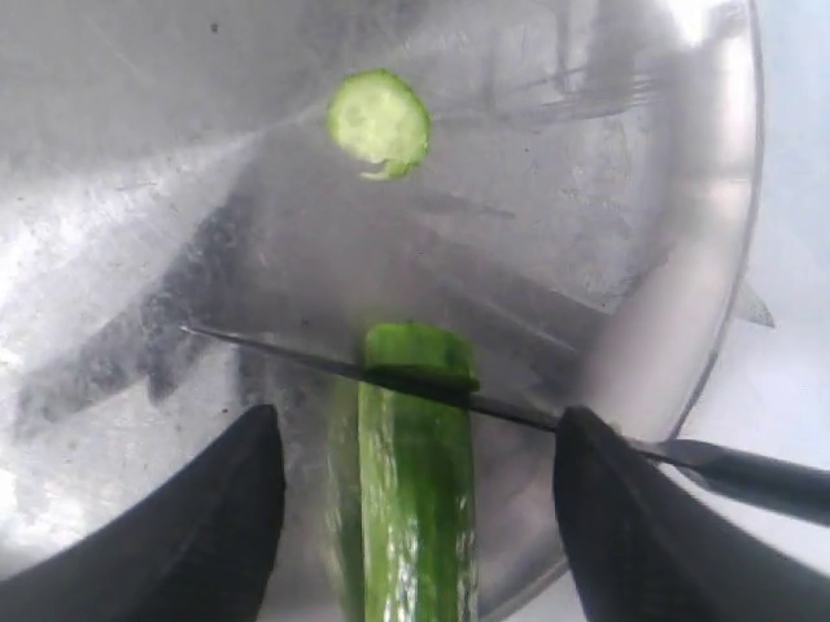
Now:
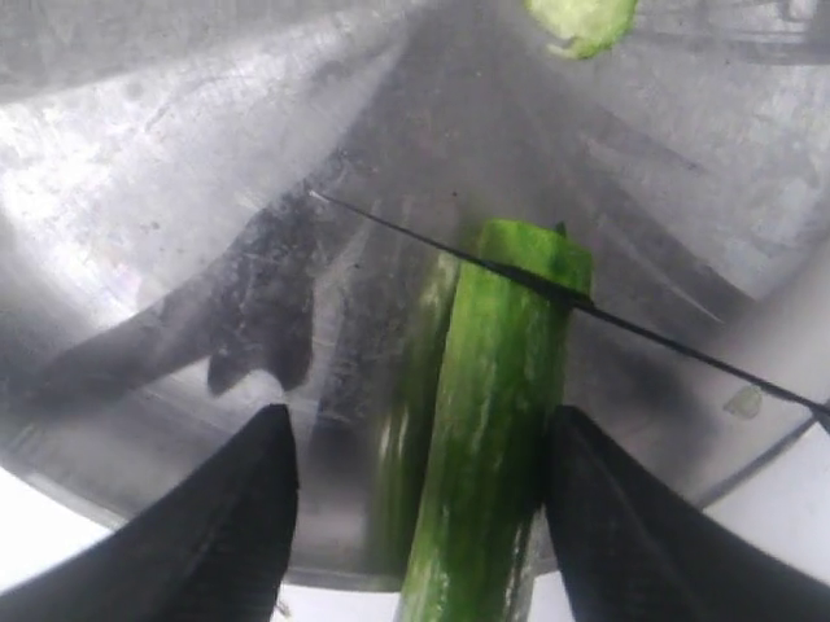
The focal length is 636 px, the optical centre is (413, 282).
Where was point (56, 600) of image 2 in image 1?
on the gripper
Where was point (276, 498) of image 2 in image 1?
on the gripper
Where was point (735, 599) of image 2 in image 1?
on the gripper
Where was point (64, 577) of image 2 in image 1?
on the gripper
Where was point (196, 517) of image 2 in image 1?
on the gripper
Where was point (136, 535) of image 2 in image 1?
on the gripper
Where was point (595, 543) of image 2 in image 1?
on the gripper
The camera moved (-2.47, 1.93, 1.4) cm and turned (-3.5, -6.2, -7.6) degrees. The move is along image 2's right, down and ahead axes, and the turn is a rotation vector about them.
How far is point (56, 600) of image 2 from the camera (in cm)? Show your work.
Match in image 1: it moves with the camera, so can't triangulate
Depth ~ 6.2 cm
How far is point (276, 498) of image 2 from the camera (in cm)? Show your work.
Match in image 1: it moves with the camera, so can't triangulate
Depth ~ 10.2 cm
